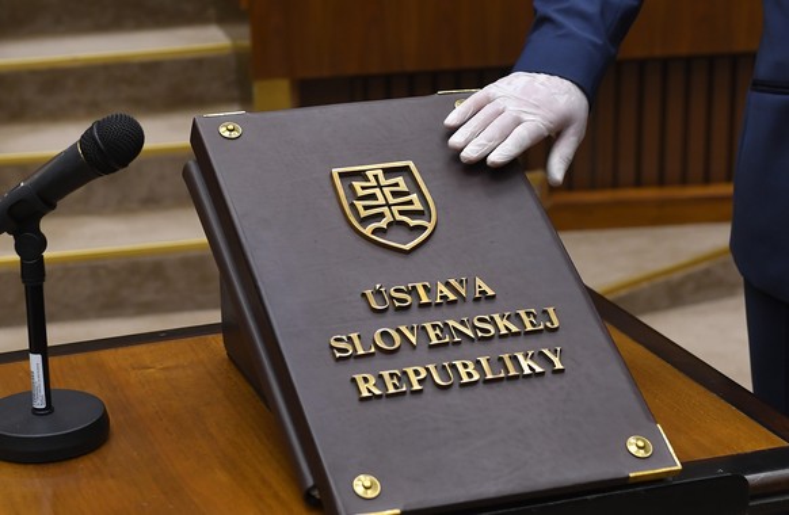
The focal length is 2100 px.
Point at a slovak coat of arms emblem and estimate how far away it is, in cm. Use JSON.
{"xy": [387, 203], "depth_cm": 185.9}
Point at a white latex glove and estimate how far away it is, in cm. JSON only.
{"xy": [521, 121], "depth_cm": 196.4}
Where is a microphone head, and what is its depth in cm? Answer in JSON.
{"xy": [111, 142], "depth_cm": 181.7}
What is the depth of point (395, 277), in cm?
182.0
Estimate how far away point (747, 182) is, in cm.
212.7
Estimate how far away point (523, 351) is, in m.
1.80
